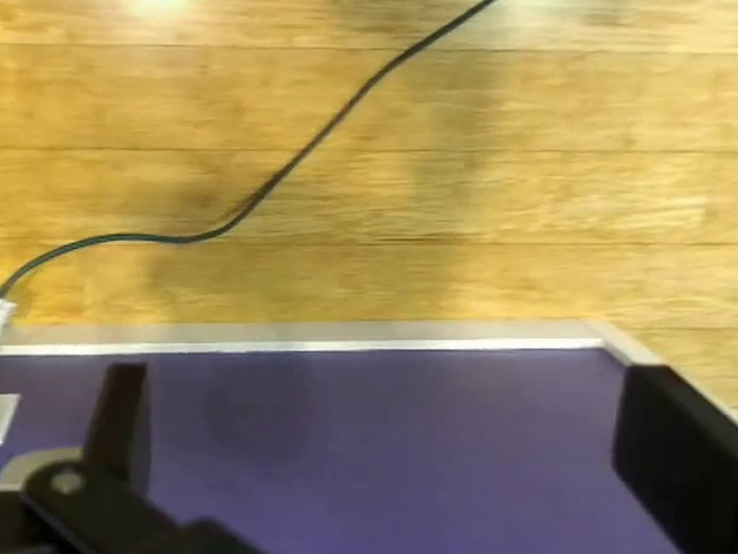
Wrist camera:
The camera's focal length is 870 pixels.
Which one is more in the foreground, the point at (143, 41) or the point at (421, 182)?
Looks like the point at (143, 41).
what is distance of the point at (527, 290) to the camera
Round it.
I'd estimate 4 ft.
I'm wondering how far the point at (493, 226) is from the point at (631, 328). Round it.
My estimate is 1 ft.
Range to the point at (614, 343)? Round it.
The point at (614, 343) sits about 4 ft away.
